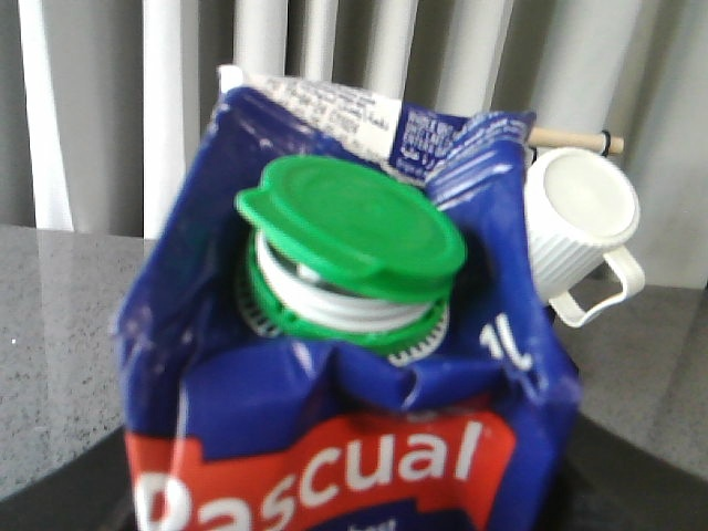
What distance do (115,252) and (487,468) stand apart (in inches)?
20.41

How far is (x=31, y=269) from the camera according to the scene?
47.5 centimetres

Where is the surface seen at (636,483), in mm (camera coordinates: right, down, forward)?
(34, 29, 66)

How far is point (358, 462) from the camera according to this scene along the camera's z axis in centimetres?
6.6

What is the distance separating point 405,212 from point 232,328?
30 mm

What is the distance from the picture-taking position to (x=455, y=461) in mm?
69

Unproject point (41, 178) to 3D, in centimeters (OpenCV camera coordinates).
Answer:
(-30.8, -6.1, 53.8)

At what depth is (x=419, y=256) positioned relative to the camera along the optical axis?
7.2 cm

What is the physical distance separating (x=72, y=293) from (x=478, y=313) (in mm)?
449

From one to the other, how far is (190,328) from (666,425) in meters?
0.416

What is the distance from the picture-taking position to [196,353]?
0.062 m

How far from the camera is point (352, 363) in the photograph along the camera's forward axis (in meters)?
0.061

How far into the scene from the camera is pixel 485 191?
0.268 ft

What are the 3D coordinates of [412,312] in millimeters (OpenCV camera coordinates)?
(8, 9, 72)

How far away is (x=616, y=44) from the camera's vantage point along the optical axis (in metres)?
0.499

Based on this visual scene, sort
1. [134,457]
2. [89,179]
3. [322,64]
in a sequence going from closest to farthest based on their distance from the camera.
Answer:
1. [134,457]
2. [322,64]
3. [89,179]

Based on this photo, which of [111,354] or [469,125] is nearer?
[469,125]

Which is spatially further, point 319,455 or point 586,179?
point 586,179

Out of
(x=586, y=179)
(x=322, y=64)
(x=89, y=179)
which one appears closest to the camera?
(x=586, y=179)

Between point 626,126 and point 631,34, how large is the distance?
0.111 meters

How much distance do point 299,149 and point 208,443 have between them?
0.168 ft

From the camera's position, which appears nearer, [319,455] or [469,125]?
[319,455]

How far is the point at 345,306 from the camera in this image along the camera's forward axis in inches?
2.68
